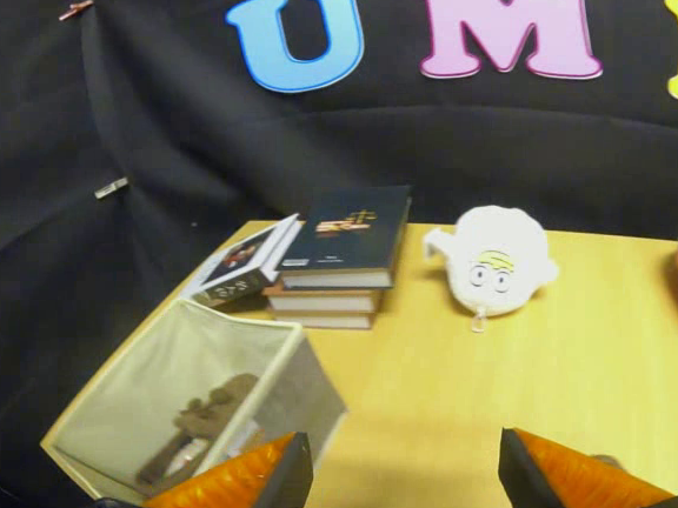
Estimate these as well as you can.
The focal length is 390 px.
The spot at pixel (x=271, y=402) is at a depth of 29.7cm.
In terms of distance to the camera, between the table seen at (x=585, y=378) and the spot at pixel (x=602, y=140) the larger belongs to the spot at pixel (x=602, y=140).
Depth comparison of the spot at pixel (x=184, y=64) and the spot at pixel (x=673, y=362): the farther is the spot at pixel (x=184, y=64).
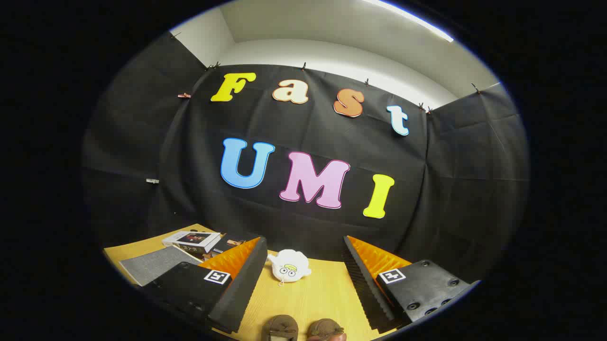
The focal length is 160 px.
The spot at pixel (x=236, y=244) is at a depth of 51.4cm.
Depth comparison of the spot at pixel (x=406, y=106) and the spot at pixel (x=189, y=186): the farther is the spot at pixel (x=406, y=106).
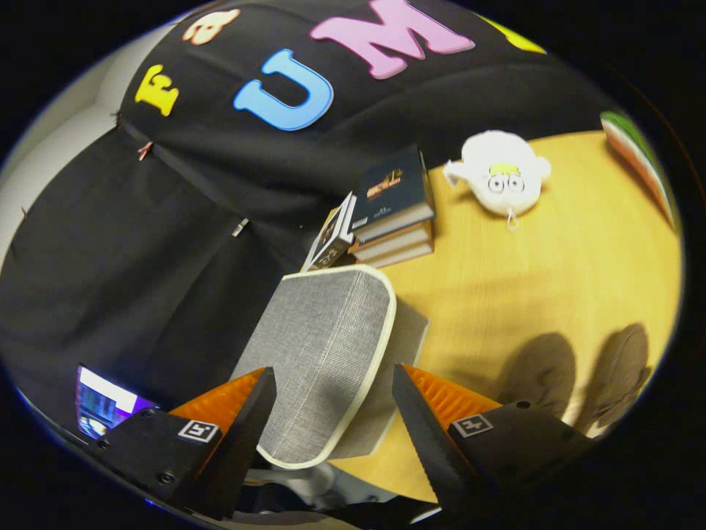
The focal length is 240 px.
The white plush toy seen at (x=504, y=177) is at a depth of 30.0cm.
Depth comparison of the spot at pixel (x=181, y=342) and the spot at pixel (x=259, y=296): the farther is the spot at pixel (x=259, y=296).
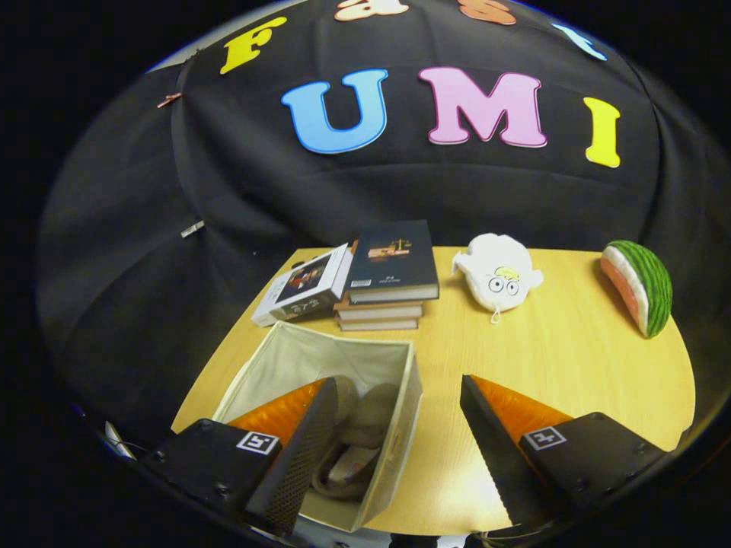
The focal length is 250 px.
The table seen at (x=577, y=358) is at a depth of 30.2cm.
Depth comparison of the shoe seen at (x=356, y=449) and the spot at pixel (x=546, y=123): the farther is the spot at pixel (x=546, y=123).
